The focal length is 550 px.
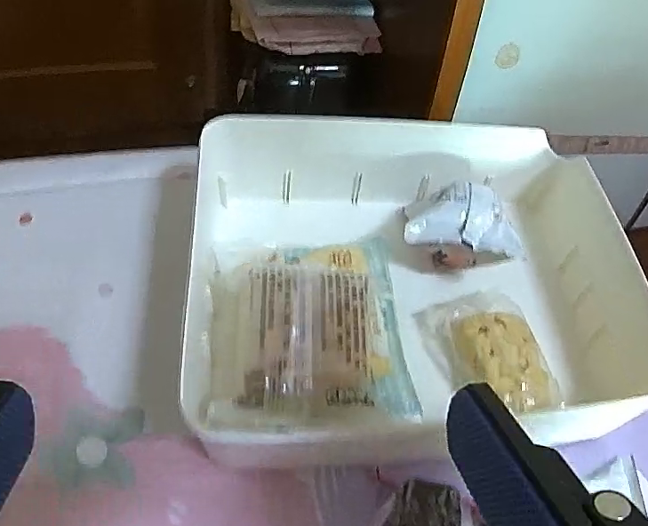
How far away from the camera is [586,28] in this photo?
2.851ft

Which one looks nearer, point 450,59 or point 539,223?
point 539,223

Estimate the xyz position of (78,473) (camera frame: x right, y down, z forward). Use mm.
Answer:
(-151, 136, 304)

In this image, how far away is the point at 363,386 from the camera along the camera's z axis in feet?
0.996

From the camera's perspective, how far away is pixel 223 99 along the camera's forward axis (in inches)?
58.70

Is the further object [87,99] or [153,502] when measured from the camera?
[87,99]

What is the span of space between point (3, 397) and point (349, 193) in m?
0.388

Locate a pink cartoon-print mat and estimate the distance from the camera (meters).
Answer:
(78,518), 0.286 meters

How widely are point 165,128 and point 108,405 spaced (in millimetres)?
1294

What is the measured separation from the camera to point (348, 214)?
18.10 inches

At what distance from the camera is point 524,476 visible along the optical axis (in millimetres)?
84

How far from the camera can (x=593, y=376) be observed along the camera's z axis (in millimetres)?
381

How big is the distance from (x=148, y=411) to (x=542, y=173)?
14.83 inches

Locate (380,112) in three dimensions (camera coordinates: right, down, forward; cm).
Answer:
(12.6, -32.0, 114.3)

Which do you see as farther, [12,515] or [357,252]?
[357,252]

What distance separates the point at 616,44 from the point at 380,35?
0.500 metres

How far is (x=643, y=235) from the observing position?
1.474m

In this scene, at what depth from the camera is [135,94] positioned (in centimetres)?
141.5
